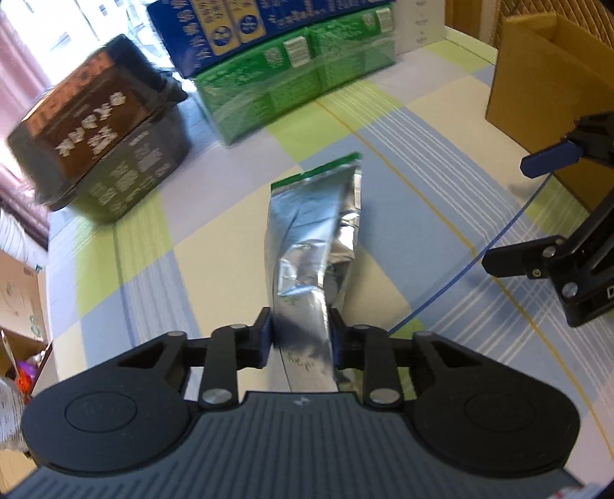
The spot at pixel (524, 124) has a depth from the camera of 20.7 cm.
Along the camera's viewing axis, the spot at pixel (386, 28) is 26.9 cm out.
The spot at pixel (232, 200) appears at a camera distance of 26.5 cm.
The spot at pixel (158, 381) has a depth from the camera of 6.0 cm.
